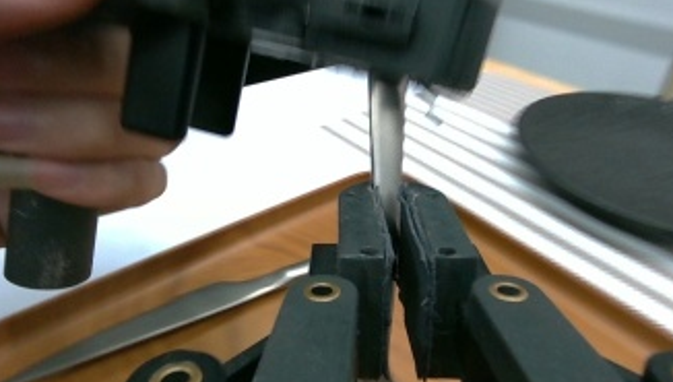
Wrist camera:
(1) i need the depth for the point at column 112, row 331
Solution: ~19.9 cm.
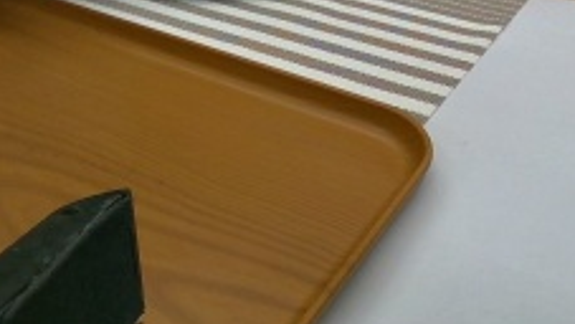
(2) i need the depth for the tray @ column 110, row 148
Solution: ~23.4 cm.
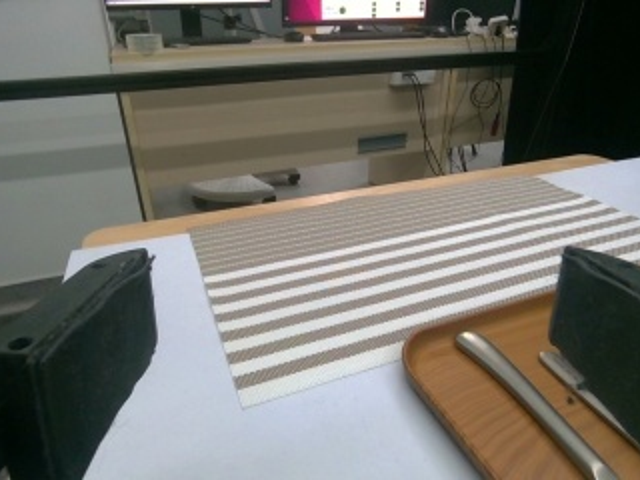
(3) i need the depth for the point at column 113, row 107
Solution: ~124.7 cm.
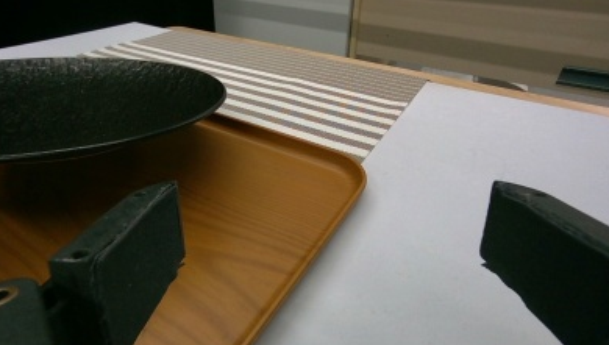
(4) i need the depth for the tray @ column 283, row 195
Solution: ~23.0 cm.
